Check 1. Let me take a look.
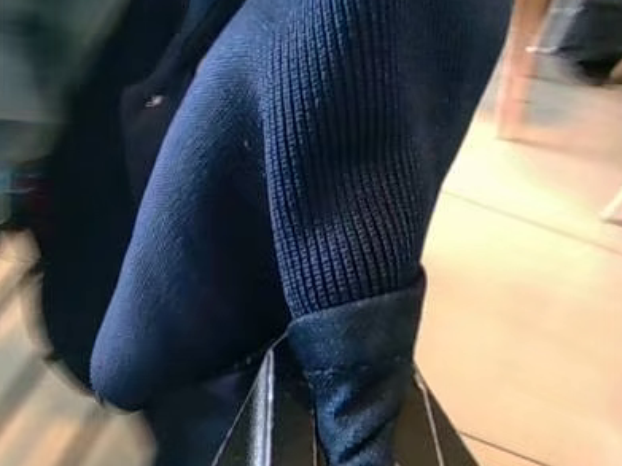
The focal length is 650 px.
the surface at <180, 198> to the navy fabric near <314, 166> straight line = 3.1 centimeters.
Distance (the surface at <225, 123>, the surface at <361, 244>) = 3.0 centimeters.
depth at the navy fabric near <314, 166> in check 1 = 7.8 centimeters.
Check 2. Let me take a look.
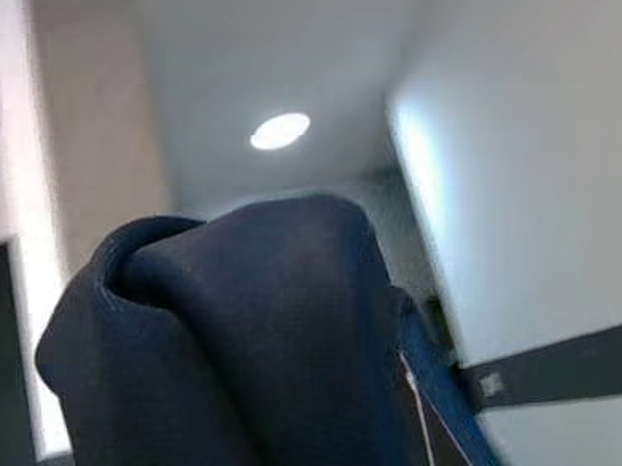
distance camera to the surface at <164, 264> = 6.9 centimeters.
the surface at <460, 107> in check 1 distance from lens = 10.1 centimeters.
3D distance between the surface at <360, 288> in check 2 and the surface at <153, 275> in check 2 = 2.2 centimeters.
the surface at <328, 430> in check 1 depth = 7.5 centimeters.
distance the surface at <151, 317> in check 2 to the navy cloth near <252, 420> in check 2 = 1.4 centimeters.
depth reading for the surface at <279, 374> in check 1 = 8.0 centimeters.
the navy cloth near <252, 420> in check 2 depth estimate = 6.3 centimeters.
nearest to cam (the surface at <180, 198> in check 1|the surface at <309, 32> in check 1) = The surface at <309, 32> in check 1.
